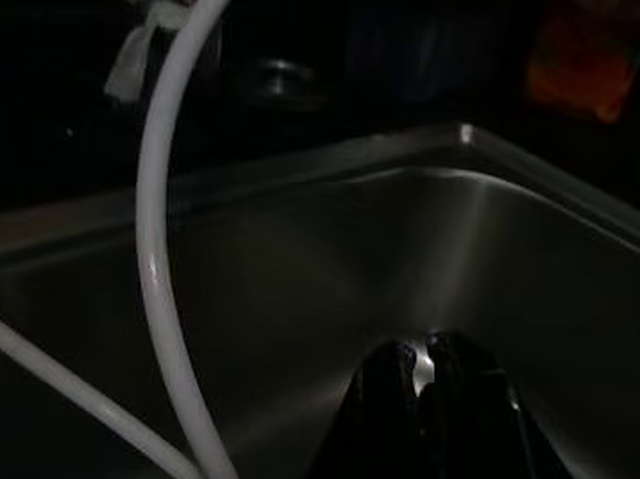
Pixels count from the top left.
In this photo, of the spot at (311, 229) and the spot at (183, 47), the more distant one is the spot at (311, 229).
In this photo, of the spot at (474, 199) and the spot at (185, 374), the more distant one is the spot at (474, 199).
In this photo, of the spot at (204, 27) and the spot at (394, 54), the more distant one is the spot at (394, 54).
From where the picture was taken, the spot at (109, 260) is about 402 millimetres away.
